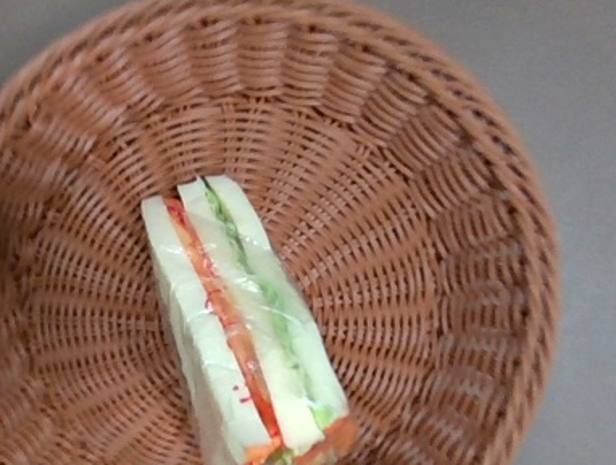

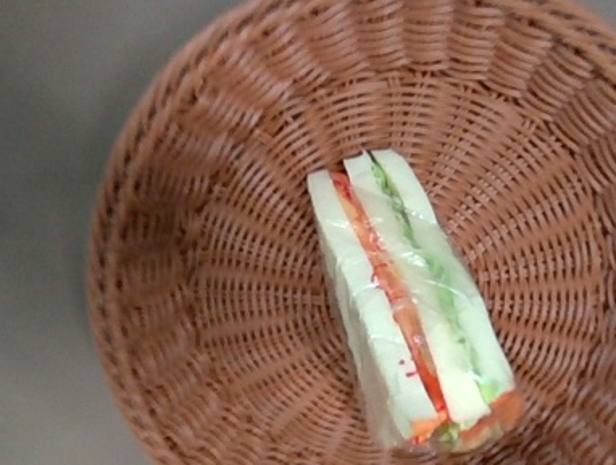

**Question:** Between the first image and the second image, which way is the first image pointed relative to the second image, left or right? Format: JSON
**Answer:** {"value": "right"}

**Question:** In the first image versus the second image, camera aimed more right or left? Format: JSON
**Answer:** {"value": "right"}

